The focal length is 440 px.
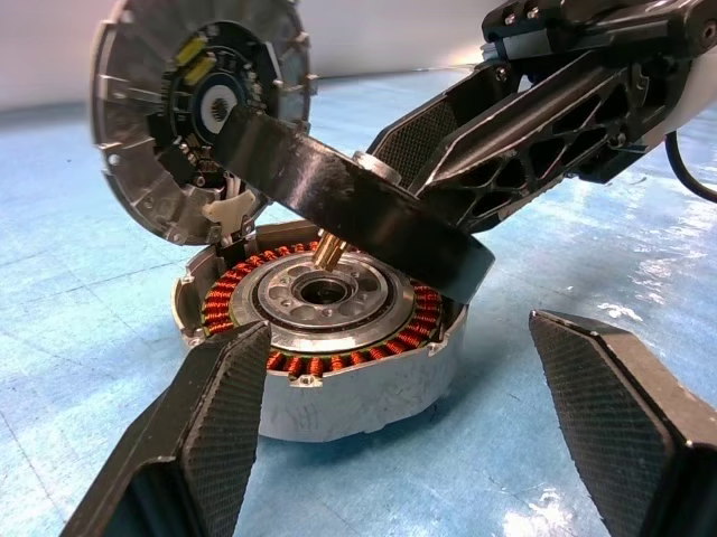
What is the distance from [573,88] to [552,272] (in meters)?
0.116

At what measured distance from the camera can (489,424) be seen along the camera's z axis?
0.428ft

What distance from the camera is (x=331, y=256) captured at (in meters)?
0.135

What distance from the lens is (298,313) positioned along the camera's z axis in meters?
0.128

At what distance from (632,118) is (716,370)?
10.3cm

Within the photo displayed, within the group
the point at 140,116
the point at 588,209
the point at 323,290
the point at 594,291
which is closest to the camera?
the point at 140,116

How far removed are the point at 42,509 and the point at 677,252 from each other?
0.286 metres

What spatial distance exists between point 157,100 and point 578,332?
0.379ft

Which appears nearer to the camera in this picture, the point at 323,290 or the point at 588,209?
the point at 323,290

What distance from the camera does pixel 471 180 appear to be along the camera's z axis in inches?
4.12

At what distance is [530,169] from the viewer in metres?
0.108

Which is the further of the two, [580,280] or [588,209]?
[588,209]

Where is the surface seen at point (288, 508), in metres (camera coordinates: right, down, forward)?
(-0.017, 0.057, 0.107)

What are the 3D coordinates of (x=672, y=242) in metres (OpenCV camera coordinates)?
(0.175, -0.018, 0.242)

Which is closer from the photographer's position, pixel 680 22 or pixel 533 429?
pixel 680 22

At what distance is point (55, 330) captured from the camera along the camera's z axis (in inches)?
6.35

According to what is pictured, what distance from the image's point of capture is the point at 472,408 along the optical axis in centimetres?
13.6

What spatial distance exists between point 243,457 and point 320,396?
1.01 inches

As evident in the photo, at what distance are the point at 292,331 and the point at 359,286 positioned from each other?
0.093ft

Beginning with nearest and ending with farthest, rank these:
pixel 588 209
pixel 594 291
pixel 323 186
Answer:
pixel 323 186 < pixel 594 291 < pixel 588 209

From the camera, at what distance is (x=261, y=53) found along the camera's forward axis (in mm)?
135

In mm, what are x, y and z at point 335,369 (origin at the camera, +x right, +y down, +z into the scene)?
(-6, 24, 110)

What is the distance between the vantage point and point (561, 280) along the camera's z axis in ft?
0.665
